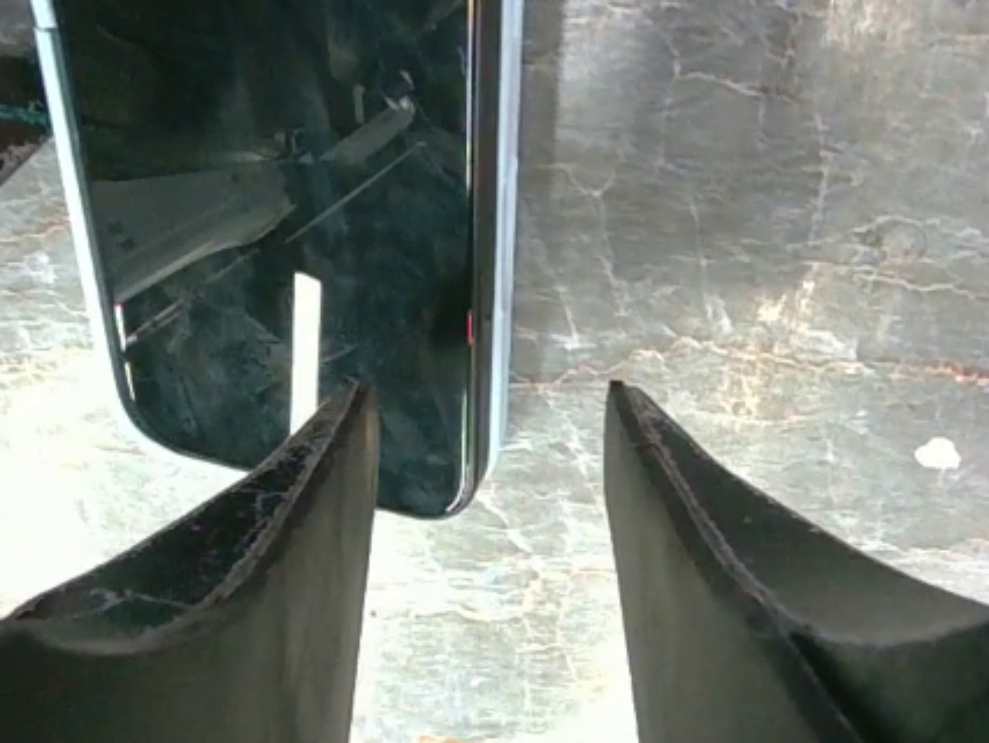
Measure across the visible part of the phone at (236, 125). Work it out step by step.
Physical size ≈ 7.4 cm
Edge pixels: (54, 125), (516, 125)
Size in pixels = 516 - 54 = 462 px
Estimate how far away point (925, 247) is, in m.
0.16
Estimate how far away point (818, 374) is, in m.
0.17
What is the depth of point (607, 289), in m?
0.17
